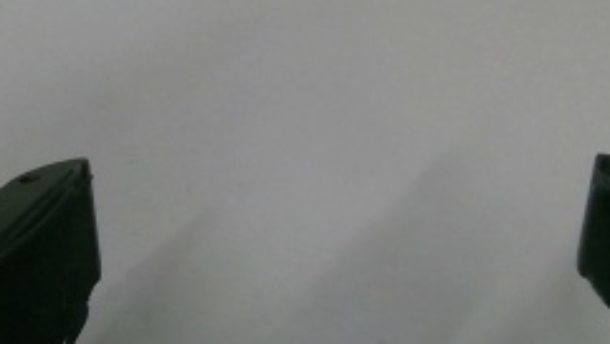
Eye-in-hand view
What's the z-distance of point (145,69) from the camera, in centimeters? Depth: 14.3 cm.
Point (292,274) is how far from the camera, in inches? Approximately 4.7 in.
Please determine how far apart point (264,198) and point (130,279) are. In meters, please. They're about 0.034 m apart.
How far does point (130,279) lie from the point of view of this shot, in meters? Estimated at 0.116 m.
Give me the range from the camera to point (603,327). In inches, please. Point (603,327) sits about 4.7 in away.
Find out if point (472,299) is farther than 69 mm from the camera yes
